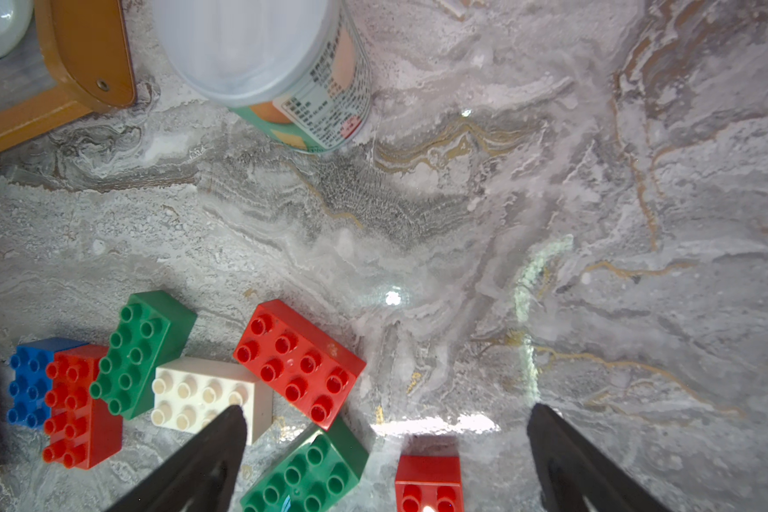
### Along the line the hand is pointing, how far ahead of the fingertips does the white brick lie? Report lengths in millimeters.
52

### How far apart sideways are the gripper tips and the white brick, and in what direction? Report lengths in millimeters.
left 105

